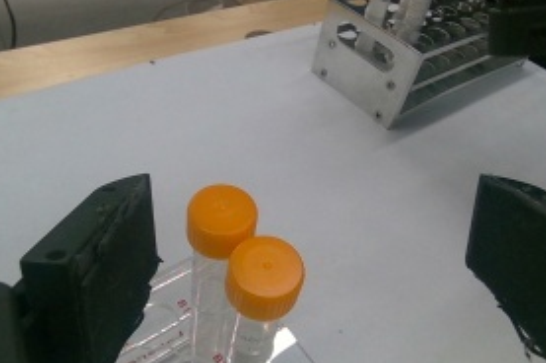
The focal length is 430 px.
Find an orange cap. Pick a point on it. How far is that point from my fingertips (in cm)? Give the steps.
Where the fingertips would meet: at (306, 217), depth ~ 11.2 cm
Orange cap: at (263, 285), depth ~ 10.9 cm
Forward = object depth - fingertip depth = 10.9 - 11.2 = -0.3 cm
Right of the fingertips ~ -1.1 cm
Down from the fingertips ~ 1.7 cm
Distance = sqrt(forward**2 + right**2 + down**2) = sqrt((-0.3)**2 + (-1.1)**2 + 1.7**2) = 2.0 cm
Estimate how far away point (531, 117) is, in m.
0.42
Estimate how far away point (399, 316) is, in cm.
24.6
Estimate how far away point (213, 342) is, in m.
0.15
